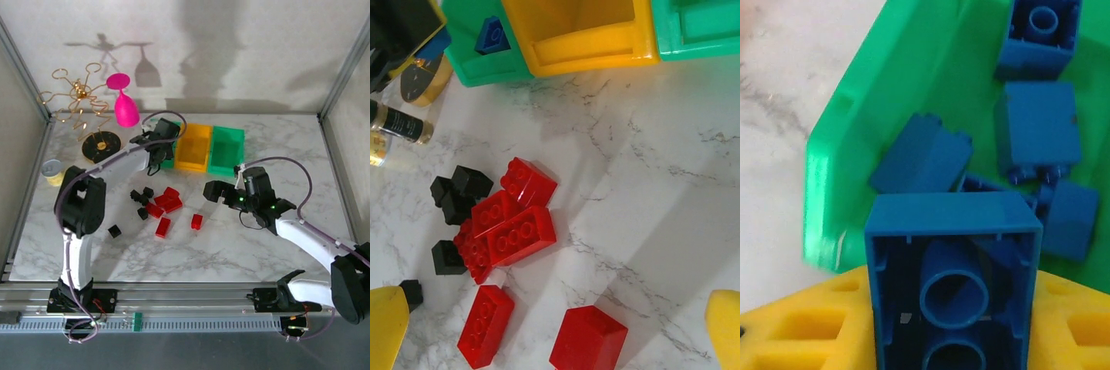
**Question:** Determine the additional camera distance of pixel 822,223 over the blue lego located at 953,299.
A) 102 millimetres
B) 171 millimetres
C) 62 millimetres
**Answer:** C

**Question:** Is pixel 778,188 further away from the camera than pixel 1072,135?
A) Yes
B) No
**Answer:** A

**Question:** Looking at this photo, what's the depth of pixel 886,252?
A) 74 millimetres
B) 40 millimetres
**Answer:** A

